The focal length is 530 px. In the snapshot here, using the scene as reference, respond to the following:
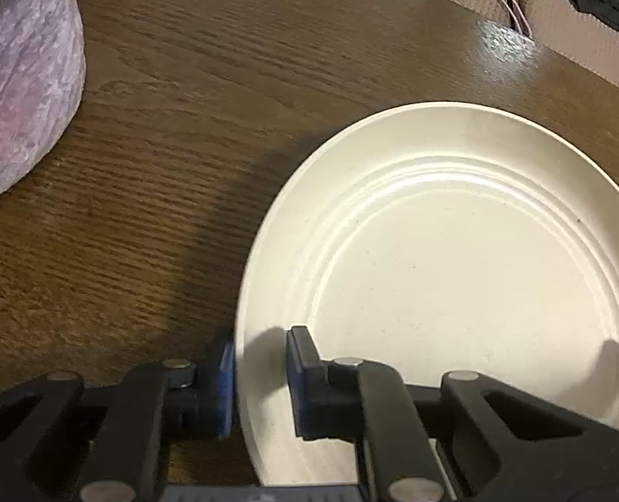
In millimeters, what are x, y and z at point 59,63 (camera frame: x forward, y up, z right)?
(161, 65, -86)

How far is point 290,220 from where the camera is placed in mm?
167

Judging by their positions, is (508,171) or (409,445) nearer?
(409,445)

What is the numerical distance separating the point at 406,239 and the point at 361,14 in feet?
0.430

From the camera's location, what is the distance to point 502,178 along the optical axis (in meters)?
0.211

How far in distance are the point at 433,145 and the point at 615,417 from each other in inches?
5.48

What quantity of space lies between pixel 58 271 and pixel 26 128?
0.168 feet

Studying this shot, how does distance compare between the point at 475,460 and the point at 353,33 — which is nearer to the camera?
the point at 475,460

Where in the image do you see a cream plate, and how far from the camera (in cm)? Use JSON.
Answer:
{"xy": [457, 278], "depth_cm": 19.4}

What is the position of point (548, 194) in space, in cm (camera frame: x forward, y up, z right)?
(21.3, 2.3, 10.4)

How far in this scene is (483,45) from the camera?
0.268 metres

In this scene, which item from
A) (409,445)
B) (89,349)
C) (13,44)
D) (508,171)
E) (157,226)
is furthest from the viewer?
(508,171)

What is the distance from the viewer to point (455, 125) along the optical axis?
0.199 m

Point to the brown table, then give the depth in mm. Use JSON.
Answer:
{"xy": [196, 80], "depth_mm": 212}

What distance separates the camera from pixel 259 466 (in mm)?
137

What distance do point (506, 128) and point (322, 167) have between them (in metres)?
0.086

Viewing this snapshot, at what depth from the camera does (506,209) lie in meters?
0.209

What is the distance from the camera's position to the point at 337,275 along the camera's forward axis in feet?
0.590

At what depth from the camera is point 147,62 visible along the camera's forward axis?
8.23 inches
